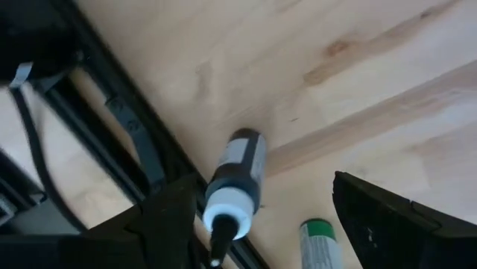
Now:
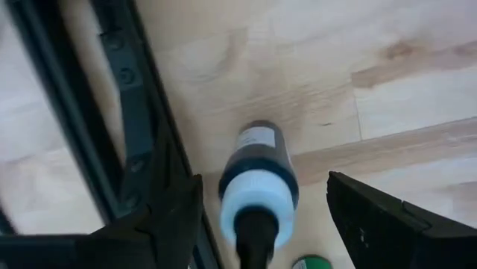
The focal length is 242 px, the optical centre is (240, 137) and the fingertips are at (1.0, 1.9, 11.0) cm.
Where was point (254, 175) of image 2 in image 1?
[223, 193]
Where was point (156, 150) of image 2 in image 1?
[167, 175]
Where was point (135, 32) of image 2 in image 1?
[128, 91]
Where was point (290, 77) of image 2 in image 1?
[255, 90]
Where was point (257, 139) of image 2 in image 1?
[229, 157]
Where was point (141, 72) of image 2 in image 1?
[141, 120]
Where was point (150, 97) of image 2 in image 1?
[153, 136]
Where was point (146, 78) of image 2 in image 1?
[146, 123]
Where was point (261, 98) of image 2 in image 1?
[237, 111]
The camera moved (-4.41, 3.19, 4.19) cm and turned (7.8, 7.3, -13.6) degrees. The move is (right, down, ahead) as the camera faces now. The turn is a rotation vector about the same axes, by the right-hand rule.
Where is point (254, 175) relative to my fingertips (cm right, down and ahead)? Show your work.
Match in image 1: (223, 193)
Lens distortion: small
Without the rotation = (223, 193) rotated by (-7.8, -7.3, 13.6) degrees = (173, 221)
Parallax in x = 173 − 254 = -81 px
Pixels from centre = 173 − 240 = -67 px
Depth = (focal length × move right − pixels from centre × move ahead) ÷ parallax = (242 × (-4.41) − (-67) × 4.19) ÷ (-81) = (-1067.22 − (-280.73)) ÷ (-81) = -786.49 ÷ (-81) = 9.7 cm
Right of the camera = (x − centre x) × depth ÷ focal length = (254 − 240) × 9.7 ÷ 242 = 0.6 cm
Down from the camera = (y − centre y) × depth ÷ focal length = (175 − 137) × 9.7 ÷ 242 = 1.5 cm
Offset = (right, down, depth) − fingertips = (0.6, 1.5, 9.7) − (1.0, 1.9, 11.0) = (-0.4, -0.4, -1.3) cm
If I closed now, would that point be between the fingertips? yes
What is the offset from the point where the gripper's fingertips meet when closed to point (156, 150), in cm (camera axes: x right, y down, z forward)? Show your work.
Match in image 1: (167, 175)
Lens distortion: small
Without the rotation = (167, 175) rotated by (-7.8, -7.3, 13.6) degrees = (118, 189)
Parallax in y = 189 − 150 = 39 px
Pixels from centre = 189 − 137 = 52 px
Depth = (focal length × move down − pixels from centre × move ahead) ÷ parallax = (242 × 3.19 − 52 × 4.19) ÷ 39 = (771.98 − 217.88) ÷ 39 = 554.1 ÷ 39 = 14.2 cm
Right of the camera = (x − centre x) × depth ÷ focal length = (156 − 240) × 14.2 ÷ 242 = -4.9 cm
Down from the camera = (y − centre y) × depth ÷ focal length = (150 − 137) × 14.2 ÷ 242 = 0.8 cm
Offset = (right, down, depth) − fingertips = (-4.9, 0.8, 14.2) − (1.0, 1.9, 11.0) = (-5.9, -1.1, 3.2) cm
If I closed now, would that point be between the fingertips? no
